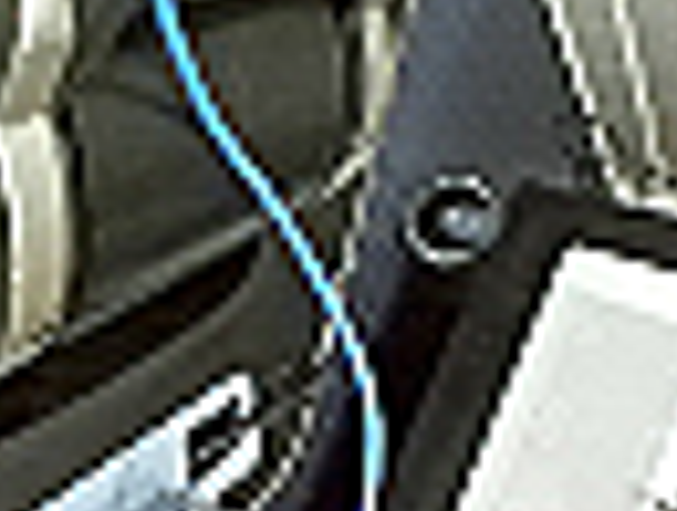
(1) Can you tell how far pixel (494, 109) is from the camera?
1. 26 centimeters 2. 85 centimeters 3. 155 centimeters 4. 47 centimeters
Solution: 3
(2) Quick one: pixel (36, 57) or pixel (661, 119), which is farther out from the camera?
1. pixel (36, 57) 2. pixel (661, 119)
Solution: 2
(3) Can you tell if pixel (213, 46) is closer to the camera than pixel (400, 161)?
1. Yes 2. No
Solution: 1
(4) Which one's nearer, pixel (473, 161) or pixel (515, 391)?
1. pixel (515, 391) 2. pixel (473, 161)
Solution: 1
